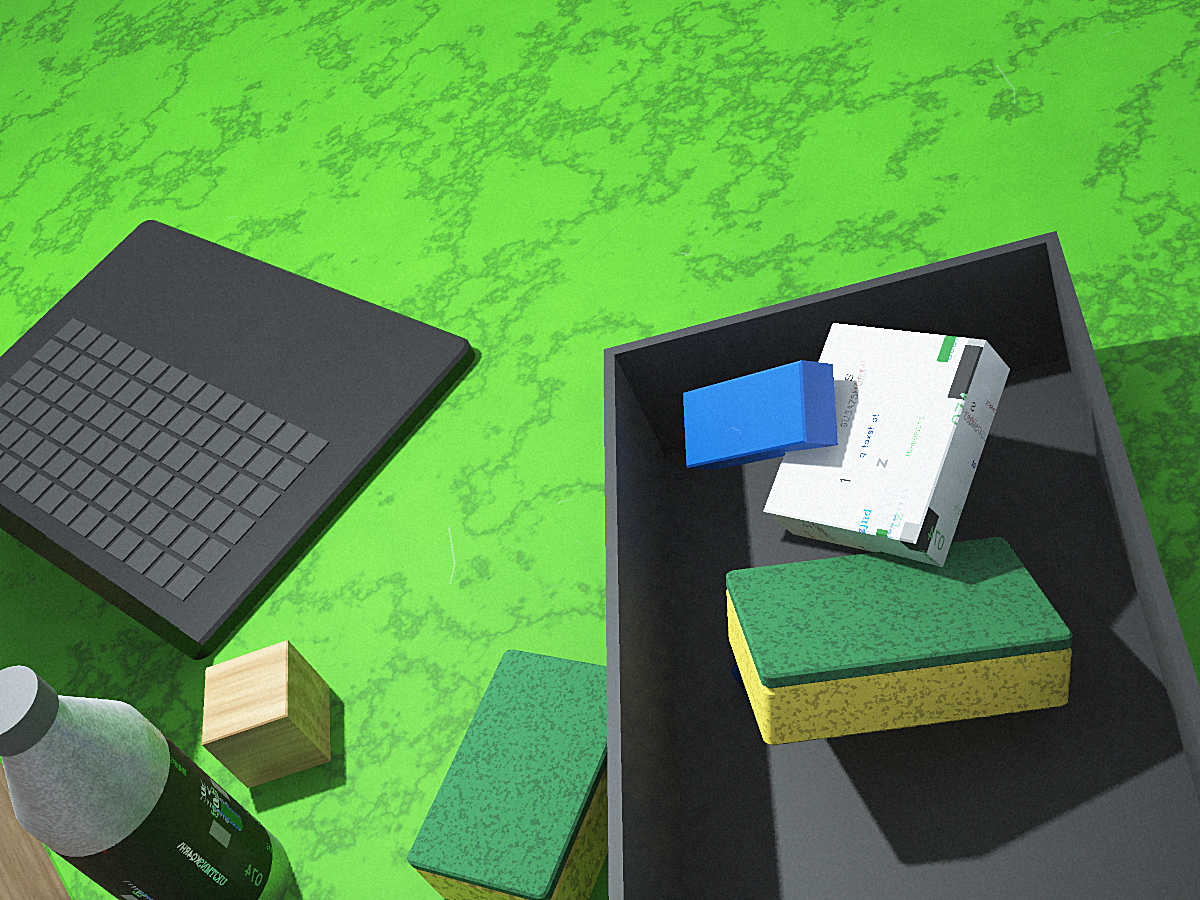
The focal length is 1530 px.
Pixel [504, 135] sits 0.956 m from the camera.
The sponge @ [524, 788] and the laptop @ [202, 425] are 0.350 m apart.
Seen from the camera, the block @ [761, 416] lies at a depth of 0.613 m.
